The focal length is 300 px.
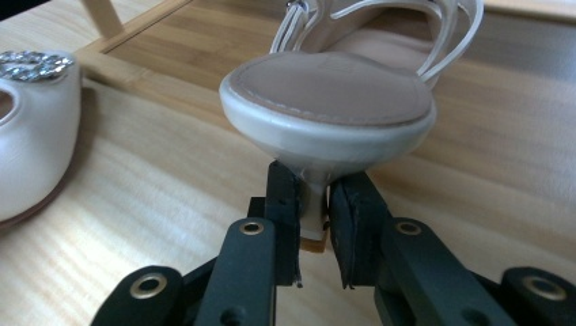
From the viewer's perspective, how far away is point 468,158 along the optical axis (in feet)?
0.501

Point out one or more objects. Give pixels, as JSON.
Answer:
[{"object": "white strappy high-heeled shoe", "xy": [329, 95]}]

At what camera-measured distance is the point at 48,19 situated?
1.006ft

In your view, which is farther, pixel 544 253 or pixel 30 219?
pixel 30 219

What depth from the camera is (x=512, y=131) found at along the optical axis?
0.532 feet

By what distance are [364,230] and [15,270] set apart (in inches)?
6.19

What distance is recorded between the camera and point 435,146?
0.522 ft

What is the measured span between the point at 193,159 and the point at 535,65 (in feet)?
0.760

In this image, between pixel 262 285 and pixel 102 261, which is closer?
pixel 262 285

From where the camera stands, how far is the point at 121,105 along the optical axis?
20.6cm

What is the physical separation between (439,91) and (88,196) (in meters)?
0.215

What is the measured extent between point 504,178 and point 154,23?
0.294m

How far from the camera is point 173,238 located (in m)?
0.139

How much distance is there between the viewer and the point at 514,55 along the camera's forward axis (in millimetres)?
207

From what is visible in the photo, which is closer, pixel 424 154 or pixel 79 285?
pixel 79 285

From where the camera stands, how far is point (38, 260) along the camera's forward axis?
136 millimetres

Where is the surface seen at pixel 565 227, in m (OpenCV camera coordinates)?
(0.120, 0.028, 0.126)

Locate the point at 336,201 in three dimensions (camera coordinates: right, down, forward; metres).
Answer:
(0.015, 0.012, 0.088)
